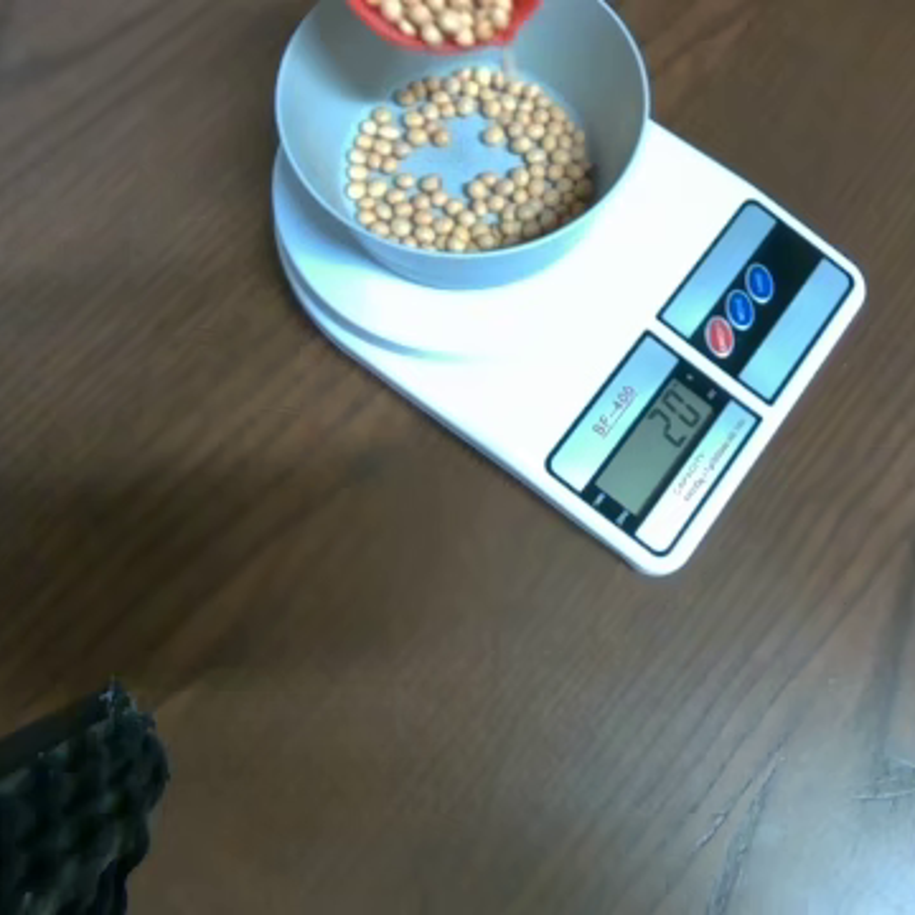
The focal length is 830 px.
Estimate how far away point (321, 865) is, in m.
0.276
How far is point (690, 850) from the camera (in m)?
0.283
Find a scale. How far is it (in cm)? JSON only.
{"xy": [613, 372], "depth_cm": 30.8}
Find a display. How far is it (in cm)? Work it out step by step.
Position in the image: (677, 418)
Endpoints: (616, 498), (695, 393)
Size in the image = sqrt((695 - 616)^2 + (498 - 393)^2) = 131 px
Physical size: about 5.1 cm
Distance from the camera = focal length * physical size / size in the image = 830 * 5.1 / 131 = 32.3 cm
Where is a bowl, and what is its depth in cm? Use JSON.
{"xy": [344, 72], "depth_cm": 29.1}
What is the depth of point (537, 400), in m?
0.303
